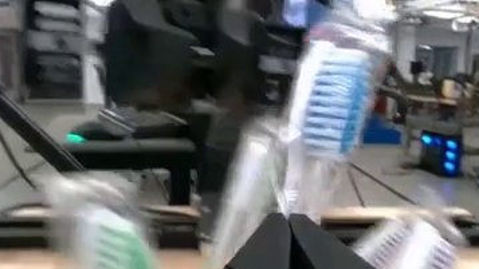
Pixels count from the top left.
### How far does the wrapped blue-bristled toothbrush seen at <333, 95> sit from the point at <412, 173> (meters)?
5.11

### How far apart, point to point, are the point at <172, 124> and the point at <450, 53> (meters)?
5.11

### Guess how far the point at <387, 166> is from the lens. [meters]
5.06

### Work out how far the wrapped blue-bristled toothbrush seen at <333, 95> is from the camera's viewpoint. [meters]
0.13

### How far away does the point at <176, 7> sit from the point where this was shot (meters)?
0.28

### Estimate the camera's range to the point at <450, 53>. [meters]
5.27

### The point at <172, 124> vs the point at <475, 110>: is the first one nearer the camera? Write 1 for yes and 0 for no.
1

